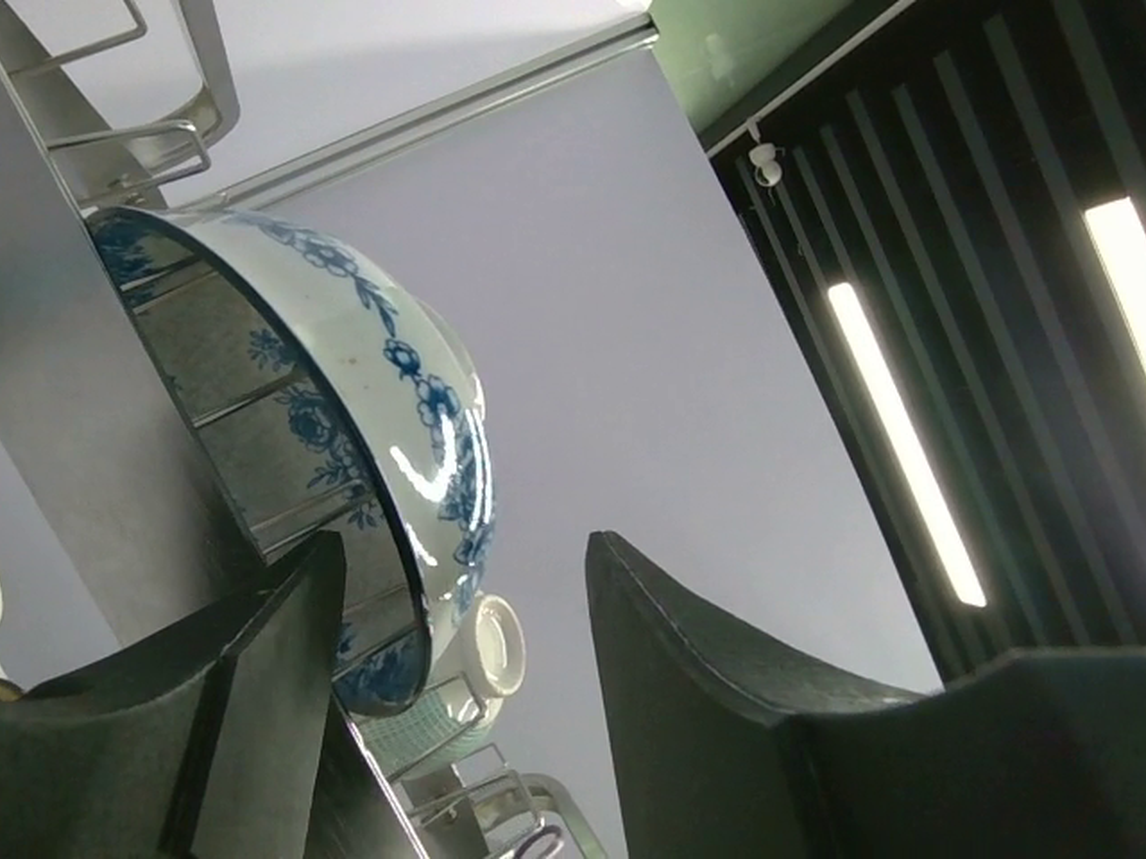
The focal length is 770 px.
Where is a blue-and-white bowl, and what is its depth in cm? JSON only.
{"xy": [271, 314], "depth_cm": 12.0}
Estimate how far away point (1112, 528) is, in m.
1.854
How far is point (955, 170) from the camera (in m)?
1.825
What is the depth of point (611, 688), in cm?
12.1
